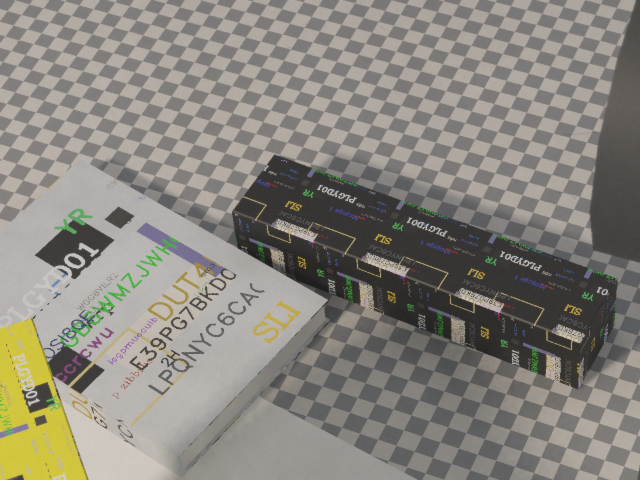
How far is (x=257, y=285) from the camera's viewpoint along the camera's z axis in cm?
105.9

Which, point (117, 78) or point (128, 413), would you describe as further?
point (117, 78)

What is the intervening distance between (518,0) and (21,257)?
0.345m

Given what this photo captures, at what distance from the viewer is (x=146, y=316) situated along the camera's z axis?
1.051 metres

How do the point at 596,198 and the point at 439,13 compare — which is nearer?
the point at 596,198

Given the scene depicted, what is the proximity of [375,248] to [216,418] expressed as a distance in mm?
122

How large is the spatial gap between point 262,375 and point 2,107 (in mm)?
265

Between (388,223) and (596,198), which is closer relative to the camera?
(596,198)

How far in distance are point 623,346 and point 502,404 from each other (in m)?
0.073

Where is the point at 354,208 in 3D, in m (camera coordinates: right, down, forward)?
(0.018, -0.017, 1.060)

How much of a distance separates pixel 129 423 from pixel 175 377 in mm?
35

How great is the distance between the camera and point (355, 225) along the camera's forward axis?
3.454ft

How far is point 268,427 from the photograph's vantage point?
1.021m

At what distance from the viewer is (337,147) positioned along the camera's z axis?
3.756 feet

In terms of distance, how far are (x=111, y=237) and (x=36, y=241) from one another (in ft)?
0.135

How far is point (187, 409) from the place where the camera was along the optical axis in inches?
39.78

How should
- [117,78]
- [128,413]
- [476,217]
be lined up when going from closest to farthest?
[128,413]
[476,217]
[117,78]

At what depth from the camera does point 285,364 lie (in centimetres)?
104.5

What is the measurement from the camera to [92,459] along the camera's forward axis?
1.017m

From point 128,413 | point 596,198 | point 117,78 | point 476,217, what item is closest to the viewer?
point 596,198

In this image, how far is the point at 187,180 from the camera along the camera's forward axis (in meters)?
1.137

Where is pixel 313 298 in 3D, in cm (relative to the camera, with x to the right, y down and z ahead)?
(-0.3, 3.1, 105.1)

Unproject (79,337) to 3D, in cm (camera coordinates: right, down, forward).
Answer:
(-12.5, 5.1, 104.5)
